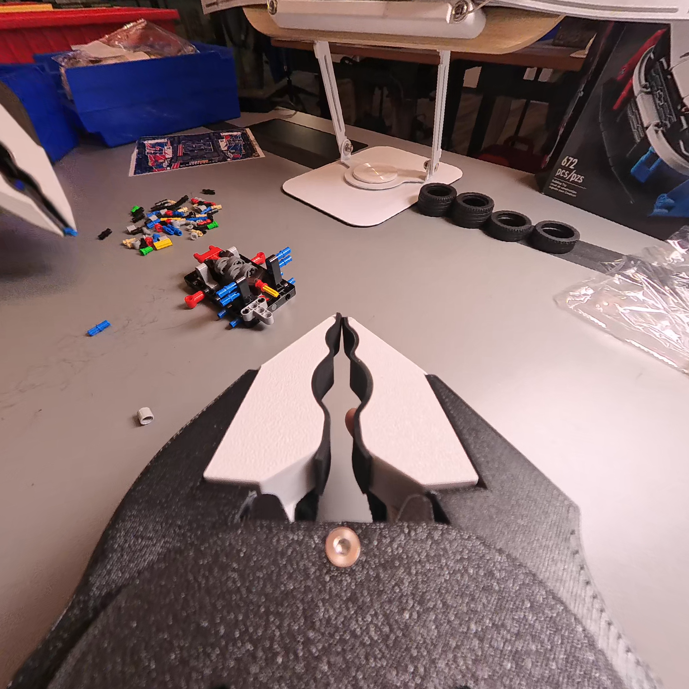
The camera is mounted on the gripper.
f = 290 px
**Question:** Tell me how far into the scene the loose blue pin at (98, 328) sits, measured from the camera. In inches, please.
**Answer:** 9.1 in

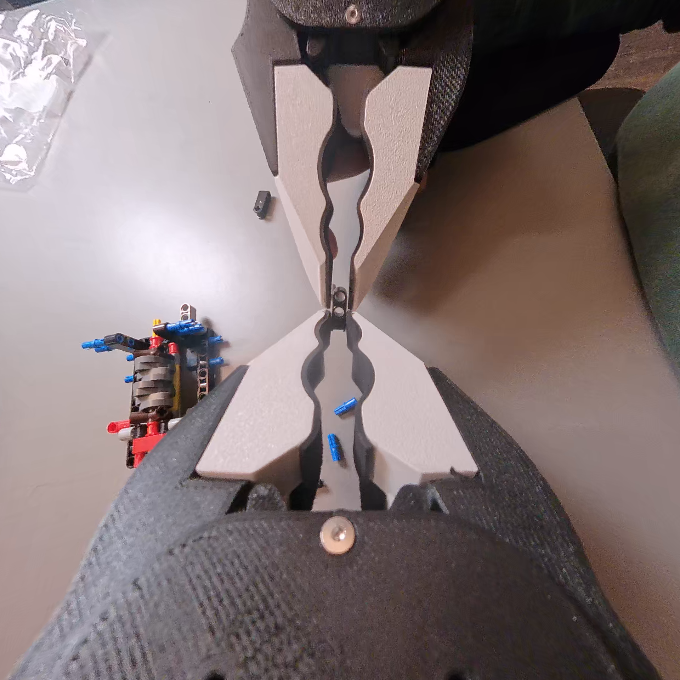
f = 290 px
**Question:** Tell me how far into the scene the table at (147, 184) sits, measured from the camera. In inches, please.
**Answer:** 10.3 in

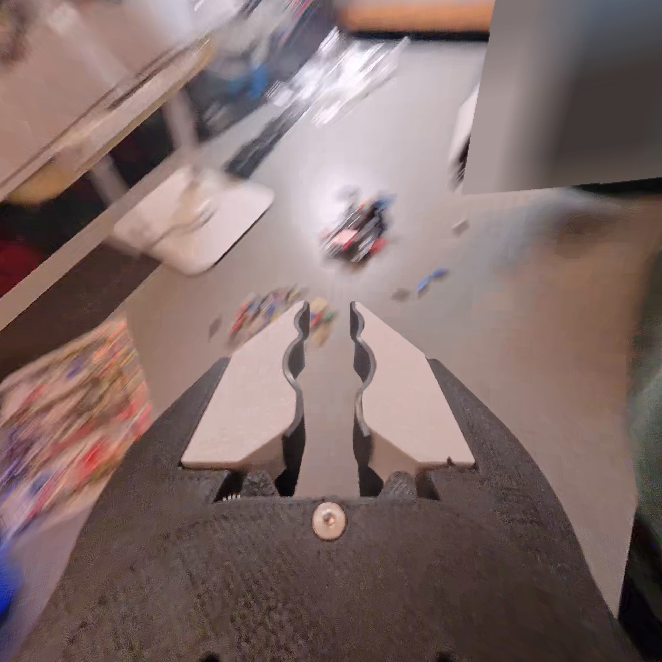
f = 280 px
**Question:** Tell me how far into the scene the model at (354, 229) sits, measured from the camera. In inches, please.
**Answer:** 13.3 in

